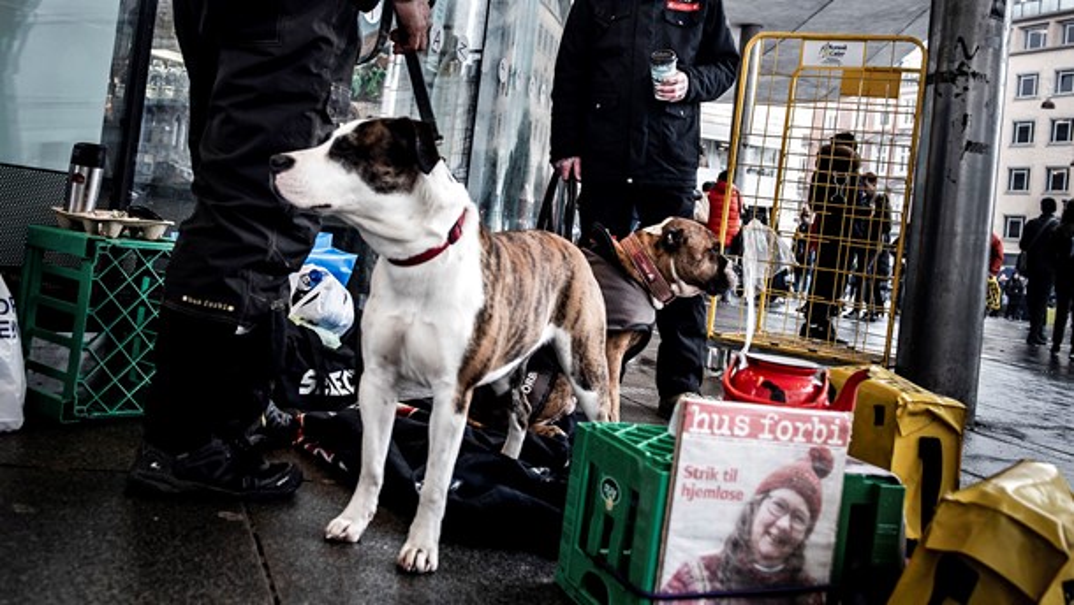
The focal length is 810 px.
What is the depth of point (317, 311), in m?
3.414
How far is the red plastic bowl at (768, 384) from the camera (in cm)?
215.4
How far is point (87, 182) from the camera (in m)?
2.818
